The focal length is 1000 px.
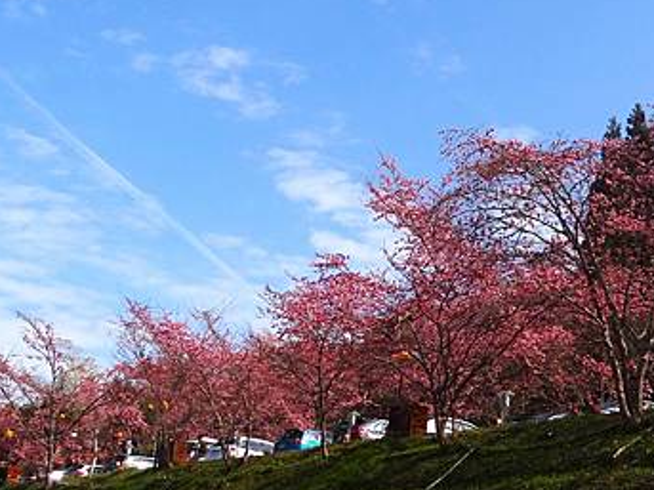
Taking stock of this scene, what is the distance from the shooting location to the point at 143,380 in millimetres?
31249

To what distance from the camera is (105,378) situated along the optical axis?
33.6 m

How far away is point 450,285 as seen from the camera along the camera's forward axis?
1889cm

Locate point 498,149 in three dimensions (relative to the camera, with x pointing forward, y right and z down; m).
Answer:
(15.69, 2.72, -1.51)

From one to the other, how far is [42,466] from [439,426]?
72.9ft

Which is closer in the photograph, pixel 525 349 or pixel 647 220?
pixel 647 220

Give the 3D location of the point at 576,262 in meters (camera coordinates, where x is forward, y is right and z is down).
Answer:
(15.92, 4.04, 0.28)

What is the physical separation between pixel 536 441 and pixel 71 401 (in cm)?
2181

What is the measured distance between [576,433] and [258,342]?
13.9m

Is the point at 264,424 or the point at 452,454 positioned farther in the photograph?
the point at 264,424

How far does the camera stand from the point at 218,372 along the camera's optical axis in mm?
28225

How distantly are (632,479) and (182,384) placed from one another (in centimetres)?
1877

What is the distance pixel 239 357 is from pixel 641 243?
1394 cm

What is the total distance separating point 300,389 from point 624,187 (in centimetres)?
1307

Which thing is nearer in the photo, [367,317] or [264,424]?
[367,317]

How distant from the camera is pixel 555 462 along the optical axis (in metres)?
14.0

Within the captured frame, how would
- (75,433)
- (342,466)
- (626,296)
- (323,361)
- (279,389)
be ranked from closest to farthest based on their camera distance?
1. (626,296)
2. (342,466)
3. (323,361)
4. (279,389)
5. (75,433)

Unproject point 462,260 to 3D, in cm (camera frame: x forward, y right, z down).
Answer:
(1792, 245, 28)

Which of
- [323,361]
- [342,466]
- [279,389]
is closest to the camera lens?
[342,466]

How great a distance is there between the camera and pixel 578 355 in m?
22.1

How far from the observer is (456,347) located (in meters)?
19.9

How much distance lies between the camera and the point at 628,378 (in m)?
14.6

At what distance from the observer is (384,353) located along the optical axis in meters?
21.0
